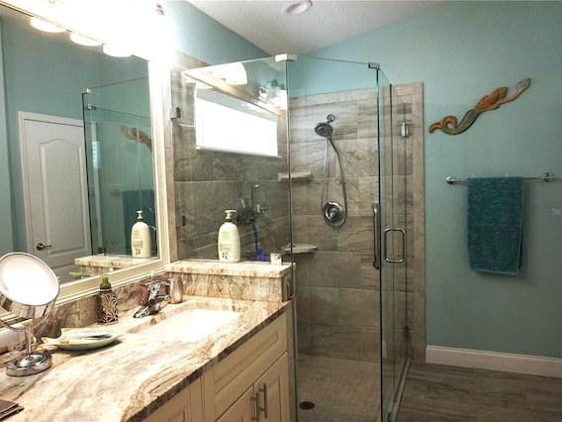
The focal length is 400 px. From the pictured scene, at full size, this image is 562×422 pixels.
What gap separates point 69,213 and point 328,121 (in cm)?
177

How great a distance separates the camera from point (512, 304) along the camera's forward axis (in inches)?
118

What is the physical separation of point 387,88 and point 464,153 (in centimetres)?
77

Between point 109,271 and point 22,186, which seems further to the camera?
point 109,271

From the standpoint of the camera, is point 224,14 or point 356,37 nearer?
point 224,14

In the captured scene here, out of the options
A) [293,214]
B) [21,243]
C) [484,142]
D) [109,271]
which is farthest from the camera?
[484,142]

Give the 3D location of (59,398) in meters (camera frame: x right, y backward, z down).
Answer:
(-0.58, -1.04, 0.49)

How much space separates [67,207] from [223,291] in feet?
2.72

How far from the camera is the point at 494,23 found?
291 centimetres

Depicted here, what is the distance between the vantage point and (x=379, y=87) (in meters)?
2.63

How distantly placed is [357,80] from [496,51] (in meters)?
1.08

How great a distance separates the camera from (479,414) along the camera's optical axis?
8.21ft

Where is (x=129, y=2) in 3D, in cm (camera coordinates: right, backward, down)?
(-72, -188, -98)

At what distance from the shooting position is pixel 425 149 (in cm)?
314

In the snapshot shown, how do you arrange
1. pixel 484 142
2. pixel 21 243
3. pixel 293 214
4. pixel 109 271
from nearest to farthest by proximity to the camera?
1. pixel 21 243
2. pixel 109 271
3. pixel 293 214
4. pixel 484 142

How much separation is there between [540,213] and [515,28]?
131 cm

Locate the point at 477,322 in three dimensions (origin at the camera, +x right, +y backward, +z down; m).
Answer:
(1.49, -3.10, 0.85)

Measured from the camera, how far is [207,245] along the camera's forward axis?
221cm

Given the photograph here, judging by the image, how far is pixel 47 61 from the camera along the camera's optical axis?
1.51 meters

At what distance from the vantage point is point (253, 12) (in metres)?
2.56

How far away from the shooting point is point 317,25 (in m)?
2.91

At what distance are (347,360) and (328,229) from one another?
899 mm

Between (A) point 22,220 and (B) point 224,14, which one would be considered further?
(B) point 224,14
